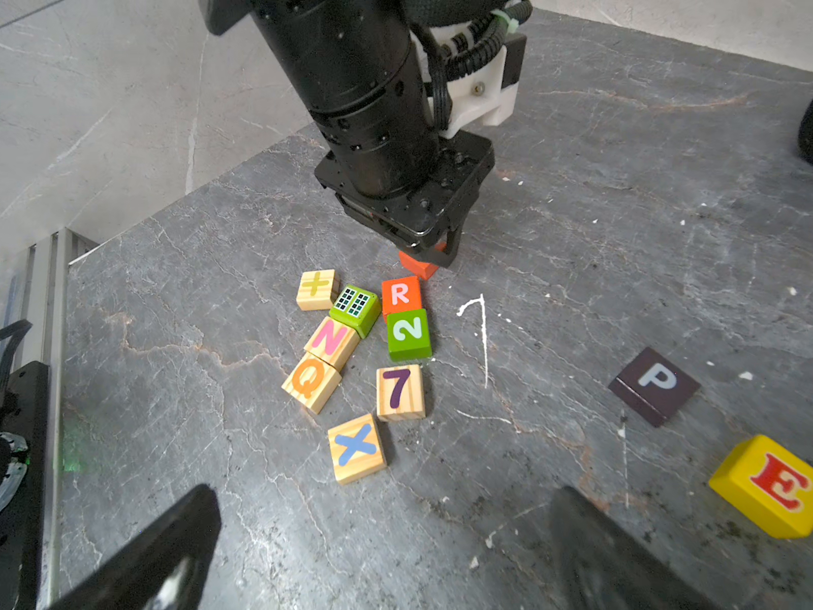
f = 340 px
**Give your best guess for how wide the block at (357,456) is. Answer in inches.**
The block at (357,456) has a width of 1.2 in.

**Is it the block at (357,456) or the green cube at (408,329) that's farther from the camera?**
Of the block at (357,456) and the green cube at (408,329), the one farther from the camera is the green cube.

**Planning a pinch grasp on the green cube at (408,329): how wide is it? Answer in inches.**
The real width of the green cube at (408,329) is roughly 1.1 in.

